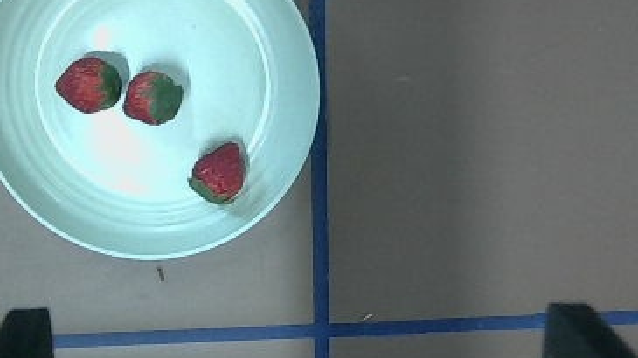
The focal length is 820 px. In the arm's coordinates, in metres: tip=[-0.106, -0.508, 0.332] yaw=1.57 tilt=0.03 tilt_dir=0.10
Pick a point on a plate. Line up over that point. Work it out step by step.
Plate: pixel (189, 0)
Where the gripper would land: (268, 62)
Gap right in the picture ≈ -0.044 m
Gap up in the picture ≈ 0.036 m
Picture right, in the arm's axes = (cos(yaw), sin(yaw)) = (cos(1.57), sin(1.57)) = (0.001, 1.000)
Picture up, in the arm's axes = (-sin(yaw), cos(yaw)) = (-1.000, 0.001)
Move = gap right × picture right + gap up × picture up = -0.044 × (0.001, 1.000) + 0.036 × (-1.000, 0.001) = (-0.036, -0.044) m
Goal = tip + move = (-0.106, -0.508) + (-0.036, -0.044) = (-0.142, -0.552) m
Length of the move = √((-0.036)² + (-0.044)²) = 0.057 m
Lined up before the move (within 0.02 m)? 0.057 ≥ 0.02, so no
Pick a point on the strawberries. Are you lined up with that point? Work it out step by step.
Strawberries: pixel (88, 84)
Where the gripper would land: (268, 62)
Gap right in the picture ≈ -0.100 m
Gap up in the picture ≈ -0.007 m
Picture right, in the arm's axes = (cos(yaw), sin(yaw)) = (cos(1.57), sin(1.57)) = (0.001, 1.000)
Picture up, in the arm's axes = (-sin(yaw), cos(yaw)) = (-1.000, 0.001)
Move = gap right × picture right + gap up × picture up = -0.100 × (0.001, 1.000) + (-0.007) × (-1.000, 0.001) = (0.007, -0.100) m
Goal = tip + move = (-0.106, -0.508) + (0.007, -0.100) = (-0.099, -0.608) m
Length of the move = √(0.007² + (-0.100)²) = 0.100 m
Lined up (within 0.02 m)? 0.100 ≥ 0.02, so no
